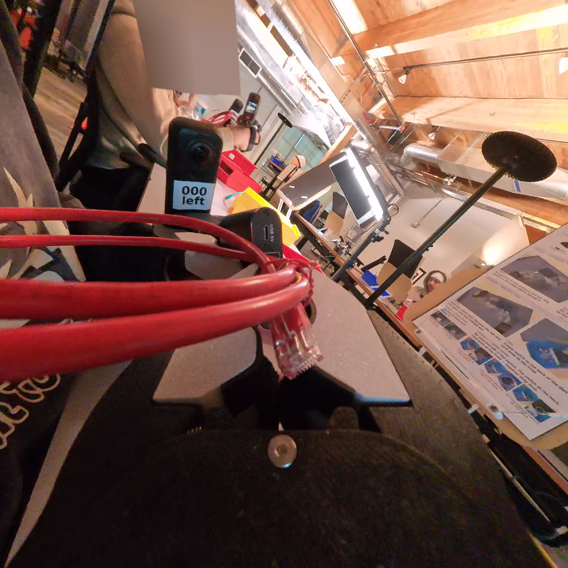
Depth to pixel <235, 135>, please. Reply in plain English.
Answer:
The depth is 96.1 cm.
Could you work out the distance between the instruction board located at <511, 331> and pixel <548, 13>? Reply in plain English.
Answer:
roughly 291.8 cm
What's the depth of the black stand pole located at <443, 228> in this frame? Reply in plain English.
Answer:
That's 164.3 cm.
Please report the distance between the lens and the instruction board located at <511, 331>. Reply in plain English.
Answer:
Its depth is about 50.9 cm.
